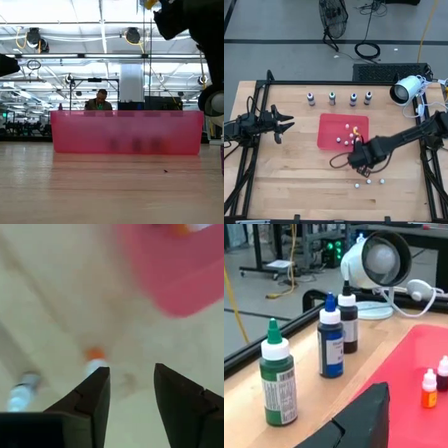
Measured point to point, the red tray seen at 402,366 and the point at 433,301 are 0.38 metres apart.
A string stretched from the point at 312,272 to the point at 276,272 would measure 0.43 metres.
From the viewpoint of this photo, the red tray seen at 402,366 is 0.41 metres away.
Looking through the camera, the point at 433,301 is about 0.74 metres away.
The distance from the camera to the point at 366,256 is 0.61 metres.
From where the picture was taken, the point at 312,272 is about 3.97 metres away.
